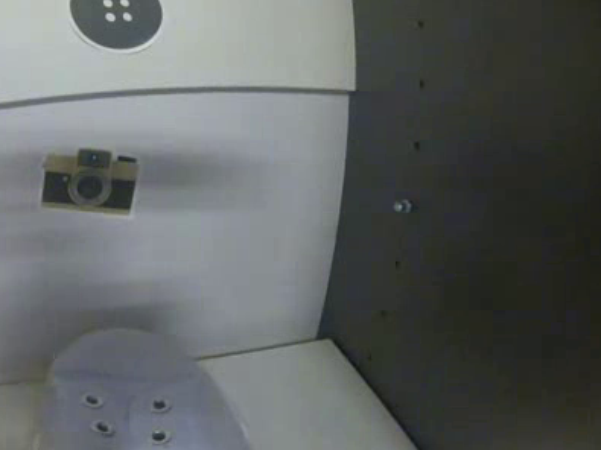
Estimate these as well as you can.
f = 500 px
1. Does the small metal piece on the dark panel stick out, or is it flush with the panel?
It sticks out from the panel.
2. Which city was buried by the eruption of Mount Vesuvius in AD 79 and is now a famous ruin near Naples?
Pompeii
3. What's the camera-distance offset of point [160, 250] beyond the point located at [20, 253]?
About 3.3 centimetres
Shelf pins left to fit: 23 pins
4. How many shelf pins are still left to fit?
23 pins
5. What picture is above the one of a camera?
A dark round button
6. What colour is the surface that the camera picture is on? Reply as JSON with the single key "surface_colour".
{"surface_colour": "white"}
